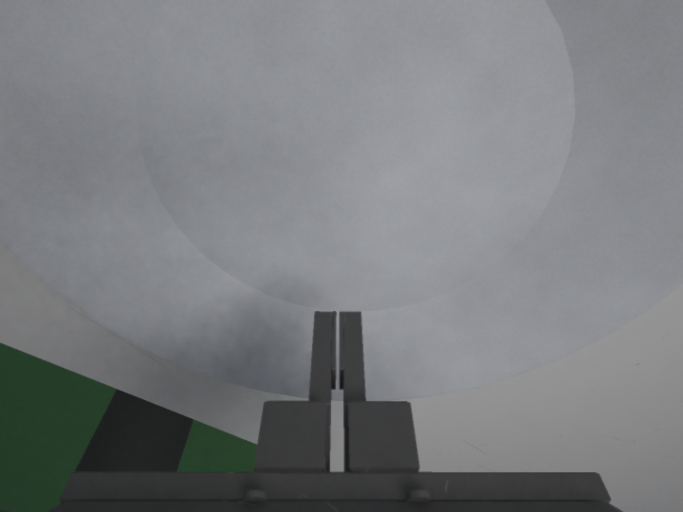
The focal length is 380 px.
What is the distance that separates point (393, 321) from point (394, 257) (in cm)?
4.1

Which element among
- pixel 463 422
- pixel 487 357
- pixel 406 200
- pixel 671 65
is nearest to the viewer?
pixel 671 65

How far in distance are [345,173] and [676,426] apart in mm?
305

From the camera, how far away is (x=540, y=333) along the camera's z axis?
0.176 meters

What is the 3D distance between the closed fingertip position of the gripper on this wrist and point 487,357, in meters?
0.099

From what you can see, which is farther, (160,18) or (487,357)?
(487,357)

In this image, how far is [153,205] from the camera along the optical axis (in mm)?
150

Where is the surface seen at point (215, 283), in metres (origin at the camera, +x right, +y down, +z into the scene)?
(-0.058, 0.013, 0.177)

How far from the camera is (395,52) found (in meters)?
0.112

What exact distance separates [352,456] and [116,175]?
12.5 cm

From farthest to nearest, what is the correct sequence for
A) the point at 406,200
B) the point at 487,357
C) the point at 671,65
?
the point at 487,357, the point at 406,200, the point at 671,65

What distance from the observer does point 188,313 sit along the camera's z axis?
0.182m

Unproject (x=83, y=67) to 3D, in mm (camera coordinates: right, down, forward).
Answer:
(-77, -56, 114)

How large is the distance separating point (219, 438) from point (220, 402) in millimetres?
2071

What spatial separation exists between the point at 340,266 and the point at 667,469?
0.356 m

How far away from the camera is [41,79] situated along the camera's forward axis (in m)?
0.113

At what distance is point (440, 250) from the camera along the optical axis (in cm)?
16.2

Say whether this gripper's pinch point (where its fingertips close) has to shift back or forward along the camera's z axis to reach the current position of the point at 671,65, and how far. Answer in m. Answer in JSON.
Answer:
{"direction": "back", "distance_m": 0.023}

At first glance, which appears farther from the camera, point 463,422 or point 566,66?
point 463,422

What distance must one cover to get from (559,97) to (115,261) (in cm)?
17.5

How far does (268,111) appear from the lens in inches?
4.92

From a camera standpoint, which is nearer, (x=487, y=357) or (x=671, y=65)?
(x=671, y=65)

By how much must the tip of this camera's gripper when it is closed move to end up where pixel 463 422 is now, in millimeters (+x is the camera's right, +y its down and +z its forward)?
(89, 97, 146)

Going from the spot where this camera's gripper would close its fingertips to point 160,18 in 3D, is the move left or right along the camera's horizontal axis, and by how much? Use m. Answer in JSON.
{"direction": "left", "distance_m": 0.050}

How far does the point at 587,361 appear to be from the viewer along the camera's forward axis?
0.721 ft

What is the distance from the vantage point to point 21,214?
5.42 inches

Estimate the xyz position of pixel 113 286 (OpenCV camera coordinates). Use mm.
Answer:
(-99, 13, 165)
